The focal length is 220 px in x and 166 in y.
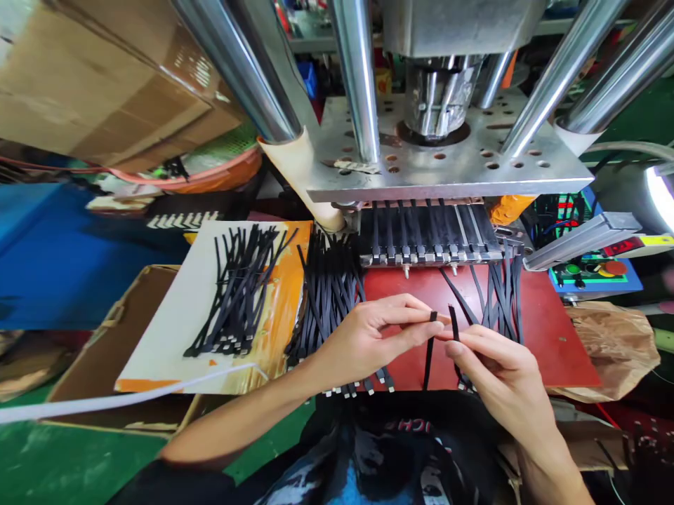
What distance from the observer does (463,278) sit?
1.183 ft

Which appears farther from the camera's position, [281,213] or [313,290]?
[281,213]

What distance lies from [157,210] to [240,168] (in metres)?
0.269

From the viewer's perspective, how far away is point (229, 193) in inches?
26.85

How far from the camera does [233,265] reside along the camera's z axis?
1.540 feet

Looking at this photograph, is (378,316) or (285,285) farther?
(285,285)

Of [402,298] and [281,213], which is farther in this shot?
[281,213]

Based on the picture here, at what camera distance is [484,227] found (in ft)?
0.984

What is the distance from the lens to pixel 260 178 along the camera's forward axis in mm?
727

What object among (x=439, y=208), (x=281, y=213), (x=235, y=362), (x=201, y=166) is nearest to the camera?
(x=439, y=208)

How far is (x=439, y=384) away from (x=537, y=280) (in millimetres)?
279

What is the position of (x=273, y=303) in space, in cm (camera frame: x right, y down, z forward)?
(-10.6, 11.8, 41.5)

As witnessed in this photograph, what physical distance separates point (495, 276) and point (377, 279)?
21.4 cm

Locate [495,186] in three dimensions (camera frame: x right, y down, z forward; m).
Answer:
(0.151, -0.085, 0.184)

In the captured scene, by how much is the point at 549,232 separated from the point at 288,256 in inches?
22.46

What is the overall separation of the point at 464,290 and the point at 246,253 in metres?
0.426

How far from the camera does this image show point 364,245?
13.11 inches

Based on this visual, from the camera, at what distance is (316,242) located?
0.467 metres

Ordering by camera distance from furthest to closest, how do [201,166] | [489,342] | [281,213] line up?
[281,213] → [201,166] → [489,342]

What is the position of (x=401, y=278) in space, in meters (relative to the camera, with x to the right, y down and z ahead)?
(0.119, 0.063, 0.389)

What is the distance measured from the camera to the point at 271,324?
1.297 feet

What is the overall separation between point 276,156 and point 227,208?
0.386 metres

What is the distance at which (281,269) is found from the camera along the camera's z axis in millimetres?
450
